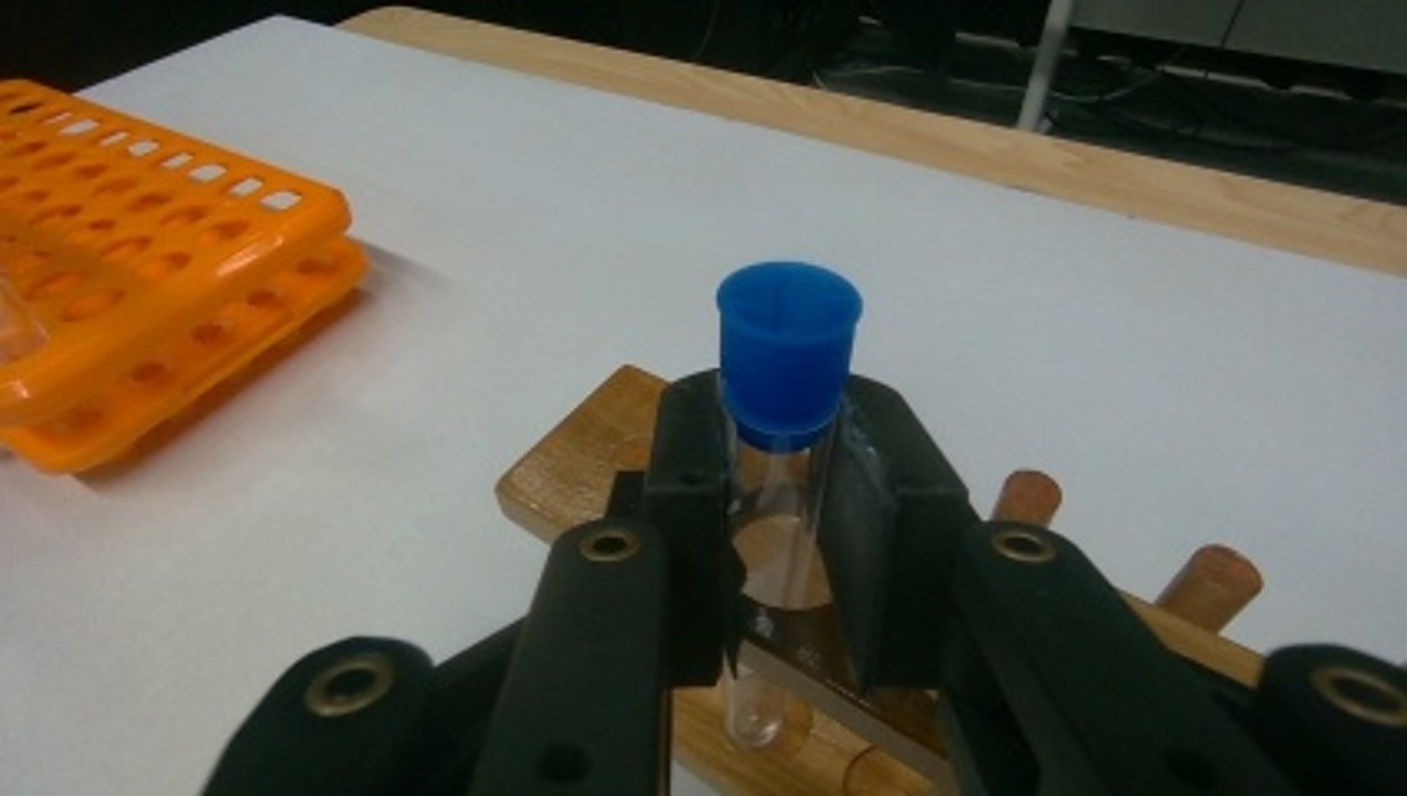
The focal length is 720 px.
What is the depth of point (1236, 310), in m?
0.26
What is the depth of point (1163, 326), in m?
0.26
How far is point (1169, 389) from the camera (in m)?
0.24
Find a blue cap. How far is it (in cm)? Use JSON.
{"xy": [788, 306], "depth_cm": 7.1}
